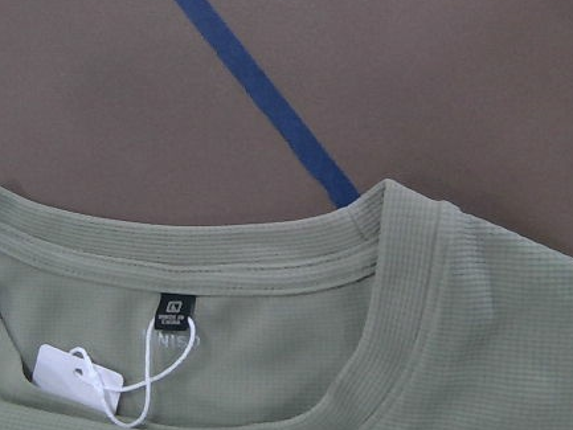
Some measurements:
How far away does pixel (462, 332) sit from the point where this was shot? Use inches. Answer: 8.7 in
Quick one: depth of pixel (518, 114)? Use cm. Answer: 21.7 cm
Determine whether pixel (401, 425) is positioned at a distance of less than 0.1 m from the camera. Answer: No
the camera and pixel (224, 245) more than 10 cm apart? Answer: Yes
